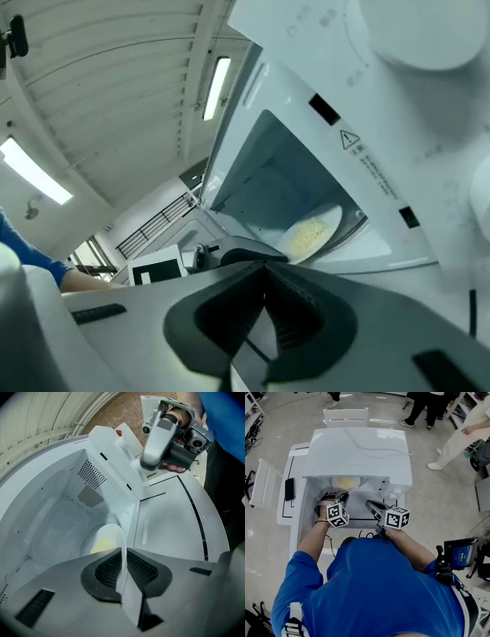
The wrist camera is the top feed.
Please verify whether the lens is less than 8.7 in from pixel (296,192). No
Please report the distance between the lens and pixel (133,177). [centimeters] 275.6 cm
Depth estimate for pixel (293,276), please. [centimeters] 8.1 cm
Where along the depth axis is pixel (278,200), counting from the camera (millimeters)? 435 mm
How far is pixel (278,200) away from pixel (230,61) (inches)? 107.5 in
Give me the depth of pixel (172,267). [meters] 0.164 m
